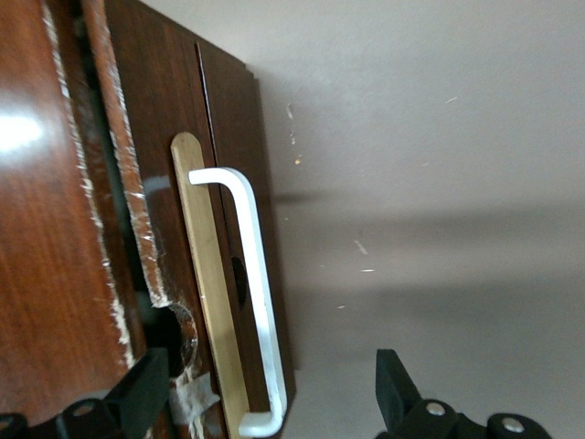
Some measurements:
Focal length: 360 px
fingertips → the handle located at (260, 303) = 4.0 cm
